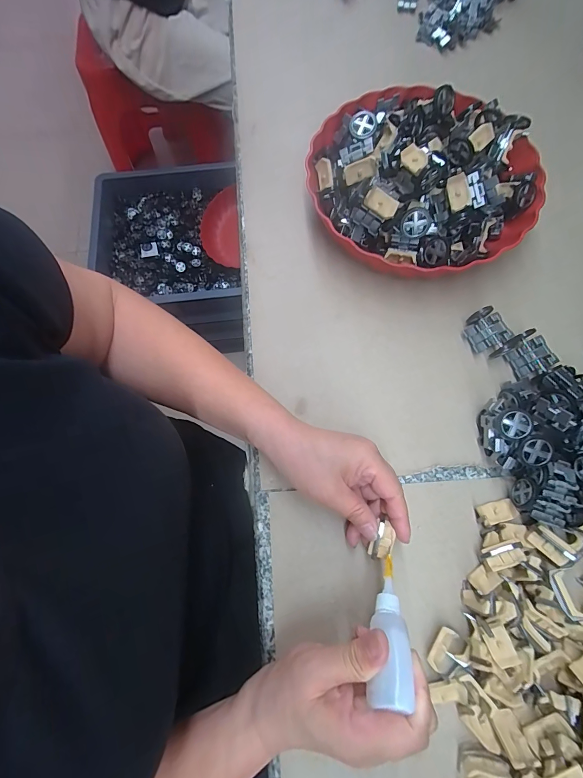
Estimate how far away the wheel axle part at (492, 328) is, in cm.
35.5
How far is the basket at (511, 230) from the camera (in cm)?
37.8
